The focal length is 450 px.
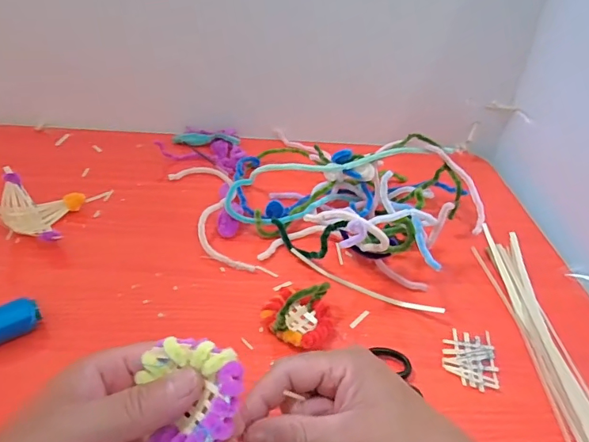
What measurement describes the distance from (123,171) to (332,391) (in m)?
0.422

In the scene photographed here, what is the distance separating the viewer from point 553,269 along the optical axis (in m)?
0.495

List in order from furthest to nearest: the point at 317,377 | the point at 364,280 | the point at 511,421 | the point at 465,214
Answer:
the point at 465,214 > the point at 364,280 > the point at 511,421 > the point at 317,377

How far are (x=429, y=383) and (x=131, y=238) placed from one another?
31.6 cm

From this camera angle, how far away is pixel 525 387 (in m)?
0.377

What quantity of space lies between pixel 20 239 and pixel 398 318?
377 millimetres

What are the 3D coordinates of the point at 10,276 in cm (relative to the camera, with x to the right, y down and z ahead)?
(-26.4, 5.2, 41.7)

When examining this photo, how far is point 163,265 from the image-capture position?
44.0cm

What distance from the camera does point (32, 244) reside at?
17.61 inches

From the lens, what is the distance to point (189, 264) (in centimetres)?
44.4

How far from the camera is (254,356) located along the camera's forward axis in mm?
374

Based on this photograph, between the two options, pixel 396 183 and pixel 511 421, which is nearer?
pixel 511 421

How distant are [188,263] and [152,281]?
0.129 ft

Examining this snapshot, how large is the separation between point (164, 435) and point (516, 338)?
0.332 m

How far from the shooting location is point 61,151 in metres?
0.587

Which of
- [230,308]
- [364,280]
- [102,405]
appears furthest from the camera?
[364,280]

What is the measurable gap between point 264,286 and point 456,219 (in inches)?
10.32

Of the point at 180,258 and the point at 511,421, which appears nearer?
the point at 511,421

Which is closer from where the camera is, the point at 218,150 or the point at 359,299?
the point at 359,299

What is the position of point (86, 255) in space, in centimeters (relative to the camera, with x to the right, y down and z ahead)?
(-20.6, 3.4, 44.5)

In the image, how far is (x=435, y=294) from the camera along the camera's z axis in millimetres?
444

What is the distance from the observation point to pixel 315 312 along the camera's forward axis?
0.410m

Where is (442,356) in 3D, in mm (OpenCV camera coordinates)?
(126, 115, 391)
